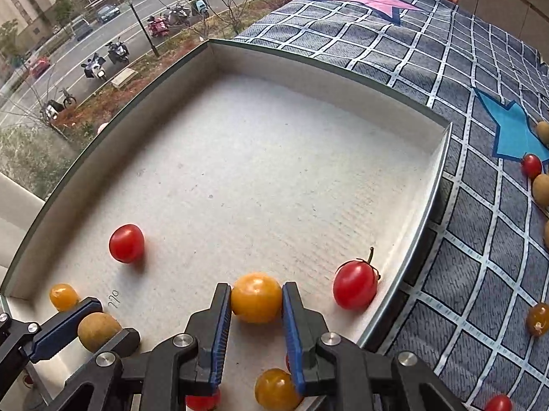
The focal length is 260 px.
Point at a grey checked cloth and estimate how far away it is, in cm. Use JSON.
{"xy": [470, 276], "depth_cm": 11.2}
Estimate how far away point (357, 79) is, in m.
0.14
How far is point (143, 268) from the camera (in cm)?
14.7
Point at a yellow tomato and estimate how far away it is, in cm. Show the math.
Pixel: (256, 297)
Edges: (231, 298), (282, 298)
Apparent span = 282 − 231 = 51 px
Real span ≈ 2.3 cm
Distance = focal length × real span ÷ apparent span = 260 × 2.3 ÷ 51 = 11.7 cm
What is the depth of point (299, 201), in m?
0.15
